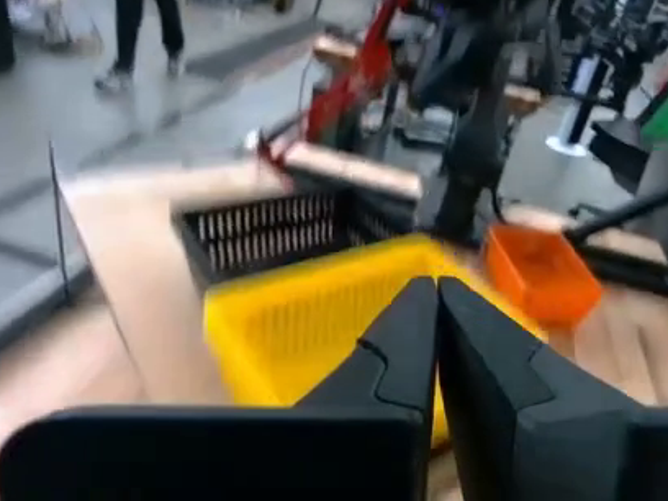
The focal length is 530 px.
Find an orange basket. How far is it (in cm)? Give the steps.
Position in the image: (539, 272)
Endpoints: (492, 225), (584, 317)
Span in pixels = √((584 − 492)² + (317 − 225)²) = 130 px
Physical span ≈ 17.9 cm
Distance = focal length × physical span / span in pixels = 530 × 17.9 / 130 = 73.0 cm
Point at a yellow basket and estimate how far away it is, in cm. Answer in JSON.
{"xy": [290, 315], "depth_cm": 30.3}
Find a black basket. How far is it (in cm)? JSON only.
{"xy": [251, 238], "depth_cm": 40.6}
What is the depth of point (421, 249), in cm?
35.3
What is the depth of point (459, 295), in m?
0.092
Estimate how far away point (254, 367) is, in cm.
25.3
